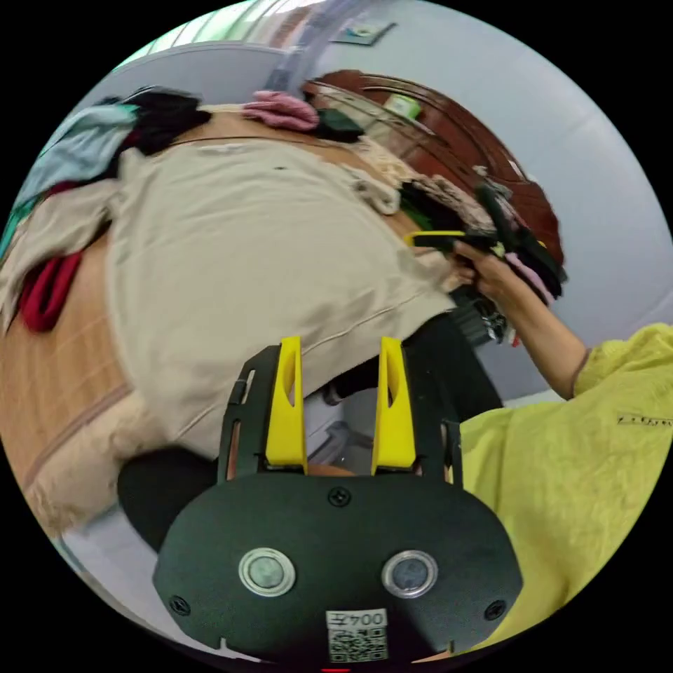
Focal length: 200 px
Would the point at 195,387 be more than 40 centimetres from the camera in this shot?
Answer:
no
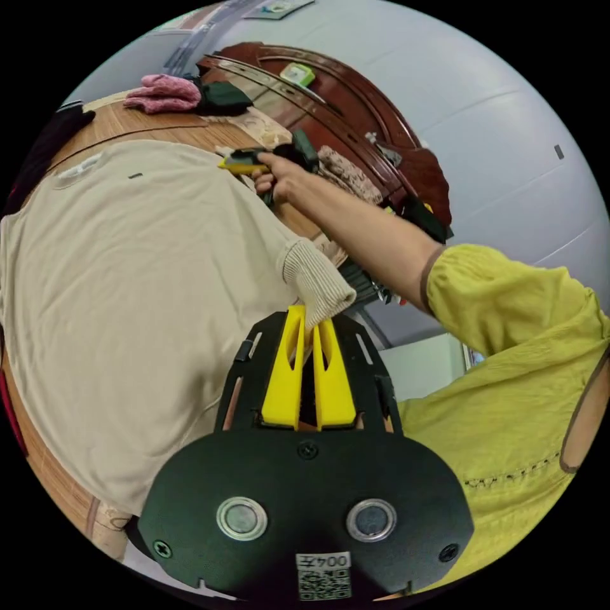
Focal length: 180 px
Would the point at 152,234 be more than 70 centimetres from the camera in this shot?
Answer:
no
